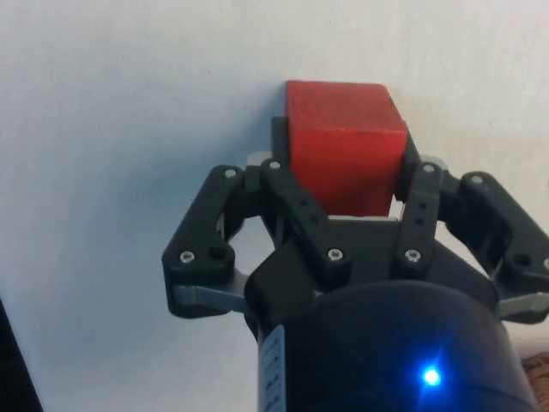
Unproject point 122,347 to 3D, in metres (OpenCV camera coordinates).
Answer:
(-0.107, 0.091, 0.364)

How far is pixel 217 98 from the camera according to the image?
25.9 centimetres

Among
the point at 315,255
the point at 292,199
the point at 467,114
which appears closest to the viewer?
the point at 315,255

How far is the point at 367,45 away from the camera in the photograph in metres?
0.248

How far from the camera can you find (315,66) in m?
0.252

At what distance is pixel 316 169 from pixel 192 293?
80 mm

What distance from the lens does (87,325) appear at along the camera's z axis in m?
0.349

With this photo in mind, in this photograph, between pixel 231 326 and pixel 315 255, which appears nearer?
pixel 315 255

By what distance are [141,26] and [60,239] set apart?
0.137 metres

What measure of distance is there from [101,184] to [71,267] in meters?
0.066

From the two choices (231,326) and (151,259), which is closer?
(151,259)

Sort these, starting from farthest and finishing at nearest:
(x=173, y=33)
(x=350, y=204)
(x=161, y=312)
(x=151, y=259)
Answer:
(x=161, y=312)
(x=151, y=259)
(x=173, y=33)
(x=350, y=204)

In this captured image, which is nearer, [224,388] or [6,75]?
[6,75]

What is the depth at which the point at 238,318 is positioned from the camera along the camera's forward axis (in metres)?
0.353

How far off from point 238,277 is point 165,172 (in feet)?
0.470

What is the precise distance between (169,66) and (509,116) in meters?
0.175

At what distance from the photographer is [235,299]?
14.9cm

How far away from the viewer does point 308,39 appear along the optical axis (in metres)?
0.245

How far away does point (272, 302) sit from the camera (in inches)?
5.13

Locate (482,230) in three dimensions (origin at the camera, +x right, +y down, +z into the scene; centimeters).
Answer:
(7.1, 0.5, 18.0)

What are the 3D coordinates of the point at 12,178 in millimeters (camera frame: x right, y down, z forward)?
(-141, -20, 280)

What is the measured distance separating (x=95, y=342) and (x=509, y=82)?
0.986 feet

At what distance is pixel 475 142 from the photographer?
282 millimetres
